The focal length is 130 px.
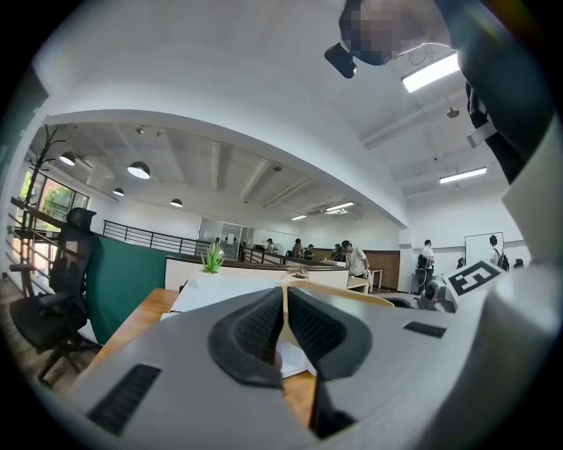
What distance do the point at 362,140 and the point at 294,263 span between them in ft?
9.747

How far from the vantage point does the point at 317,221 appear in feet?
20.534

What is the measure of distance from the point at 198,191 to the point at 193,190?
0.783 ft

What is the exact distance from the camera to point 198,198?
16.834 feet

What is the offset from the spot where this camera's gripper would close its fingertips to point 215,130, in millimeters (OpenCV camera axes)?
(-640, -958, 933)

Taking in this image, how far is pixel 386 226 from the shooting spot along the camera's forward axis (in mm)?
4046

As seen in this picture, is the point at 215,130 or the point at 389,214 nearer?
the point at 215,130

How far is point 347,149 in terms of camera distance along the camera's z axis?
1.945 m

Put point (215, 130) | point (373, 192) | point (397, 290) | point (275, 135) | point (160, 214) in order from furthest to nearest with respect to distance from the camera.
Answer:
1. point (160, 214)
2. point (397, 290)
3. point (373, 192)
4. point (275, 135)
5. point (215, 130)

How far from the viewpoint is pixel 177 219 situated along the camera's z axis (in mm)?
4894

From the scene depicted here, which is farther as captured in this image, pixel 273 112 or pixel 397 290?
pixel 397 290

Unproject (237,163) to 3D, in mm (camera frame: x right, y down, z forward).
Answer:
(-1384, -1915, 3869)

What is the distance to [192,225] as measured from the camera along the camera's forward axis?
5.170 meters

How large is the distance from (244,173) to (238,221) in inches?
87.91

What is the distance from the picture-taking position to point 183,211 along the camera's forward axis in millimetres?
5029

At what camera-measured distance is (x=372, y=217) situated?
178.29 inches

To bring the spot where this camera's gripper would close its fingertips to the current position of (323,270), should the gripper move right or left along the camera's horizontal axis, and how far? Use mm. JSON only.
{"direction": "right", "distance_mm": 422}

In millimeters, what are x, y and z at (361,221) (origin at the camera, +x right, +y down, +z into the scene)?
(3168, -133, 4849)

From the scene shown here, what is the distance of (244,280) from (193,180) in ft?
19.785

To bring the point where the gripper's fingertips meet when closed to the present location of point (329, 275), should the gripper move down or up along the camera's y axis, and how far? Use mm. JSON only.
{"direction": "down", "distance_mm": 497}

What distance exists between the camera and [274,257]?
3.383 m

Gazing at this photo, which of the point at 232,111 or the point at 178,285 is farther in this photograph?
the point at 232,111

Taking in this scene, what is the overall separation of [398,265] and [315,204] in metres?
3.796

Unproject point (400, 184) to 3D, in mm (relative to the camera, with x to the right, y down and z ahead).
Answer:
(3483, -1183, 3036)

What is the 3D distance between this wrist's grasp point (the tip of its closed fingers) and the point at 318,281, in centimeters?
132.1

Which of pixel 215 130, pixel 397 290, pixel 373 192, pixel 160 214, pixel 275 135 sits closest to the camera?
pixel 215 130

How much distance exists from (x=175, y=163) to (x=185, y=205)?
179.0 centimetres
